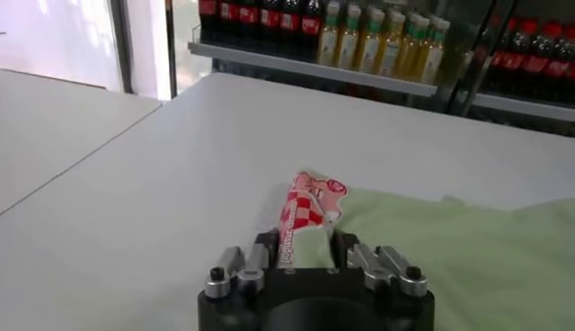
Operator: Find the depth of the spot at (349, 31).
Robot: about 0.895 m
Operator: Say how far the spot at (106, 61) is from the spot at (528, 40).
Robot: about 1.950 m
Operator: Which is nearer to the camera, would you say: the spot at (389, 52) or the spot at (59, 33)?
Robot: the spot at (389, 52)
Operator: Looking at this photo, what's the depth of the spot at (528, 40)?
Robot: about 0.822 m
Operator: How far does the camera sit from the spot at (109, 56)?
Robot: about 1.663 m
